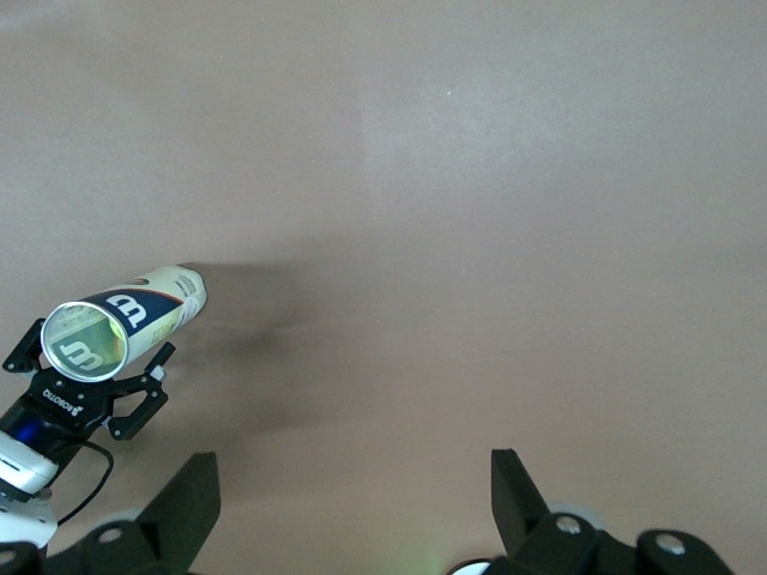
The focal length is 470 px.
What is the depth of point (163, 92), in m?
0.551
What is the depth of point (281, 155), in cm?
56.8
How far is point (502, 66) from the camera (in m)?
0.544
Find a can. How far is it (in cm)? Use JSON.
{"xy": [94, 334], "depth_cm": 45.8}
